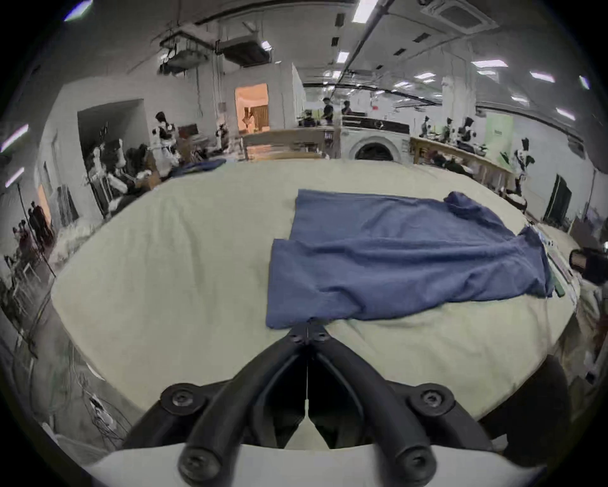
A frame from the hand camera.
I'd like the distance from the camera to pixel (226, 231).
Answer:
about 33.2 cm
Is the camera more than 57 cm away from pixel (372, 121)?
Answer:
yes
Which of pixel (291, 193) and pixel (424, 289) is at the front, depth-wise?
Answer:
pixel (424, 289)
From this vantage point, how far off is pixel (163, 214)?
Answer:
about 41.6 cm
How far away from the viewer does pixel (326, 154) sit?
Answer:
about 158.9 cm
